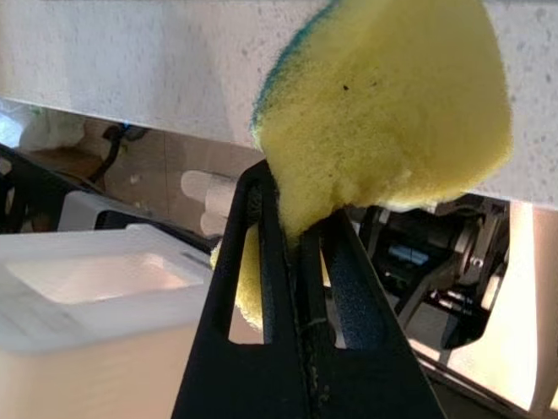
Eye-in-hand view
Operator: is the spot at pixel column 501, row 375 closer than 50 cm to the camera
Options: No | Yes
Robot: No
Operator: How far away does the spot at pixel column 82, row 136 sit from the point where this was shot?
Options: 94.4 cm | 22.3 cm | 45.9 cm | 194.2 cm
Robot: 194.2 cm
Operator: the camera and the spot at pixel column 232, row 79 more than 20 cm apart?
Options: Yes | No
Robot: Yes
